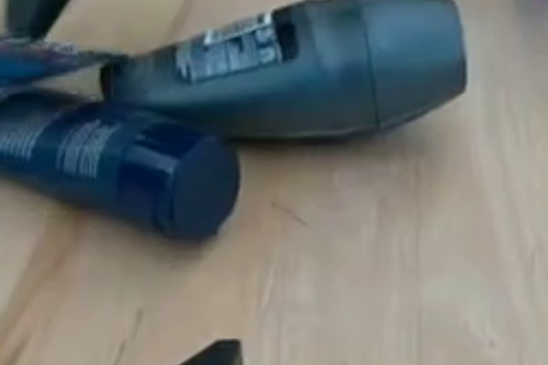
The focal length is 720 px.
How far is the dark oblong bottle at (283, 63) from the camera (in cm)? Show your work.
Real size ~ 3.8 cm
Edge pixels: (275, 11), (296, 138)
Apparent size = sqrt((296 - 275)**2 + (138 - 11)**2) = 129 px
Depth = focal length * real size / apparent size = 720 * 3.8 / 129 = 21.2 cm
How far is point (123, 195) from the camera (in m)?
0.181
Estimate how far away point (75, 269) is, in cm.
18.1
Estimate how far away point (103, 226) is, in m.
0.193
